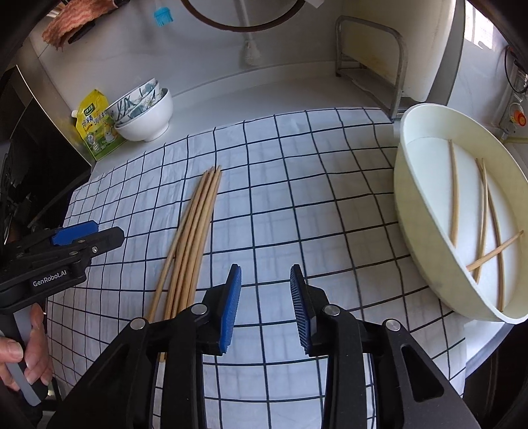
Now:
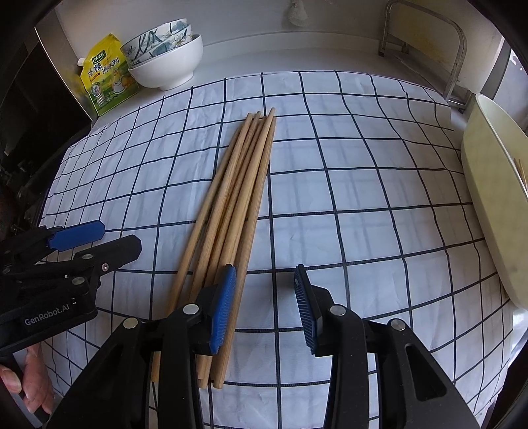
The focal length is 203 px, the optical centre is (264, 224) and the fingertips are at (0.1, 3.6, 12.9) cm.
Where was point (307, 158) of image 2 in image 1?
[239, 206]
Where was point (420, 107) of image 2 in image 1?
[356, 132]
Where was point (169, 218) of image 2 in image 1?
[152, 255]
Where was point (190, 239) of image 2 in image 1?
[164, 269]
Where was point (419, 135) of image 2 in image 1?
[349, 163]
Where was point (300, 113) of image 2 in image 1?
[241, 165]
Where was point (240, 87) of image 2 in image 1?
[198, 144]
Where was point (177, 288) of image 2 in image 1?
[156, 300]
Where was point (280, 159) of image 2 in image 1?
[221, 209]
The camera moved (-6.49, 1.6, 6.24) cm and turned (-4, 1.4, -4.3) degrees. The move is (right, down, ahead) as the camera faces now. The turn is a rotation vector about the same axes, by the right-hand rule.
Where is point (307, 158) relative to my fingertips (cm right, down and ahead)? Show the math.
Match in image 1: (239, 206)
Lens distortion: small
With the camera's turn undone = (239, 206) rotated by (4, -1.4, 4.3) degrees = (236, 189)
Disparity in x = 236 - 307 = -71 px
Pixels from centre = 236 - 264 = -28 px
Depth = (focal length × move right - pixels from centre × move ahead) / disparity = (203 × (-6.49) - (-28) × 6.24) / (-71) = (-1317.47 - (-174.72)) / (-71) = -1142.75 / (-71) = 16.1 cm
Right of the camera ≈ 3.5 cm
Down from the camera ≈ -5.5 cm
Offset = (right, down, depth) - fingertips = (3.5, -5.5, 16.1) - (0.1, 3.6, 12.9) = (3.4, -9.1, 3.2) cm
Is that point where the fingertips would close? no
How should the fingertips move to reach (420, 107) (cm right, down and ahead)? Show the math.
Match in image 1: (356, 132)
Lens distortion: too large to triangulate
Depth ≈ 16.3 cm
Right of the camera ≈ 19.2 cm
Down from the camera ≈ -14.5 cm
Offset = (right, down, depth) - fingertips = (19.2, -14.5, 16.3) - (0.1, 3.6, 12.9) = (19.1, -18.1, 3.4) cm
Is that point where the fingertips would close? no
